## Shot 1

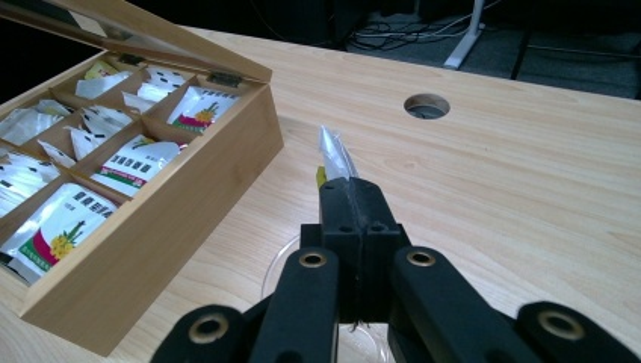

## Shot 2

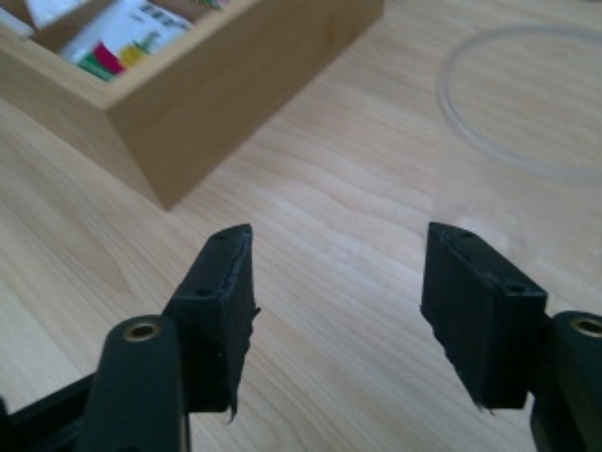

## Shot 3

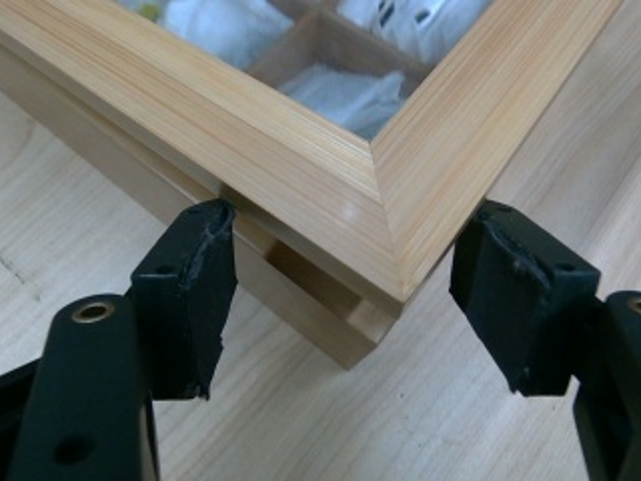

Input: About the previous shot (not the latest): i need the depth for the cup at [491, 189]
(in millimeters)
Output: 219
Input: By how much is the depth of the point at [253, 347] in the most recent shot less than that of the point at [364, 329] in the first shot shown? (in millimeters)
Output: 36
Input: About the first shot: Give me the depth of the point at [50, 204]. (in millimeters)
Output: 229
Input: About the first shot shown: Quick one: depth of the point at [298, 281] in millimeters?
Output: 63
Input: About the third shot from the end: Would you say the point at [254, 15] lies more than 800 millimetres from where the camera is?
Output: Yes.
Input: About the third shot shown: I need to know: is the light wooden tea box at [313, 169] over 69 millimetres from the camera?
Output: Yes.
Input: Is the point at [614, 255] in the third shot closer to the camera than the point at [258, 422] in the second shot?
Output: No.
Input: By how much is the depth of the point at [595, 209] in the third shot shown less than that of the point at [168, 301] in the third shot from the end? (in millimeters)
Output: 37
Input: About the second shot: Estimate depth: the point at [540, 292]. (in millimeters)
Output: 68
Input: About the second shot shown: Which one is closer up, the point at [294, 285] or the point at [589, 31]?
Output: point at [294, 285]
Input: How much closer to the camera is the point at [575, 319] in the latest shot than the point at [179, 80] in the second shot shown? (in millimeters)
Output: 115
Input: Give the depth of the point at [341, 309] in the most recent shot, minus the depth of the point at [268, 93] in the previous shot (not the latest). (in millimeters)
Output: -152
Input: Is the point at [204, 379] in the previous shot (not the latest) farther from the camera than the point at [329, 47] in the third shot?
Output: No.
